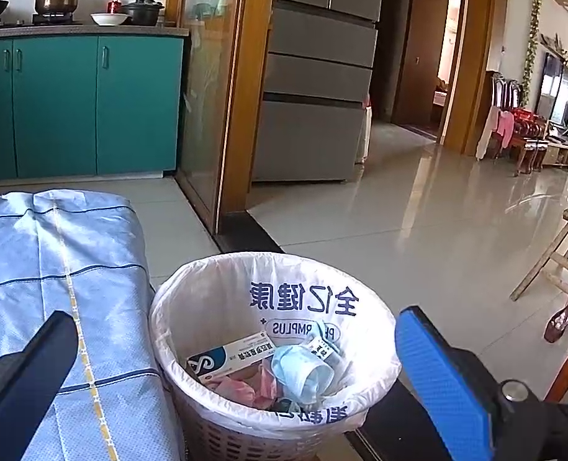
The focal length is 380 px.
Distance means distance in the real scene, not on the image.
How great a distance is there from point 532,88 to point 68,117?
530.1cm

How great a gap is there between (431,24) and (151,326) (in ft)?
17.12

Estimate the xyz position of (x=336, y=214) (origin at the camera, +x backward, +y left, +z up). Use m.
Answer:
(-1.918, -0.263, 0.076)

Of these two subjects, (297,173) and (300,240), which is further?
(297,173)

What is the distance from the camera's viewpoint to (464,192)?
263.9 centimetres

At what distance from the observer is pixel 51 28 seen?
4.249 ft

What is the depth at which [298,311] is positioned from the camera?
536mm

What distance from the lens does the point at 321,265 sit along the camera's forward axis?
52.5cm

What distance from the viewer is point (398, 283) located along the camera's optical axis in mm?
1425

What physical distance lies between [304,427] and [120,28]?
69.61 inches

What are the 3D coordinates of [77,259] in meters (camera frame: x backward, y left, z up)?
(-0.407, 0.244, -0.037)

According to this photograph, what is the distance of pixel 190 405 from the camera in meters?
0.31

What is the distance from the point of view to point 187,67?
5.597 ft

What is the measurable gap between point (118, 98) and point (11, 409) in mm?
1841

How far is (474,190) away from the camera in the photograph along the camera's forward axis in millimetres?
2719

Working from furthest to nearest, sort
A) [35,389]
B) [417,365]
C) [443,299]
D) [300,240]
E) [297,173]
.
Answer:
[297,173] > [300,240] > [443,299] > [417,365] > [35,389]

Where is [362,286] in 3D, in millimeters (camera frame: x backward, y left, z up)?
(-492, -103, -73)

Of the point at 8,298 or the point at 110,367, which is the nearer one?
the point at 110,367

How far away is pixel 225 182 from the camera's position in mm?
1521

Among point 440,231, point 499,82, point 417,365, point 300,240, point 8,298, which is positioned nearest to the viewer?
point 417,365

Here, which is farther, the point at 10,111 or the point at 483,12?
the point at 483,12

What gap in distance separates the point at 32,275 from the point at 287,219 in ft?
4.74

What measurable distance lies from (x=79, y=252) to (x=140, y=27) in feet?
4.96
